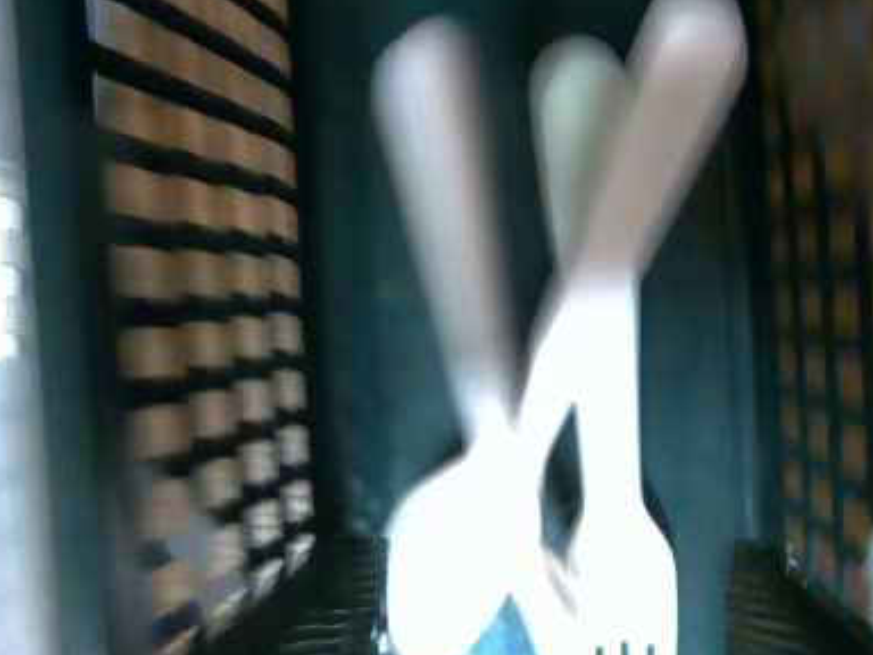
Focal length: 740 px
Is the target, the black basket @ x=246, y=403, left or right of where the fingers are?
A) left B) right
A
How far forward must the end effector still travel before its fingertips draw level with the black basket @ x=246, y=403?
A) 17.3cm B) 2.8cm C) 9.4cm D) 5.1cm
D
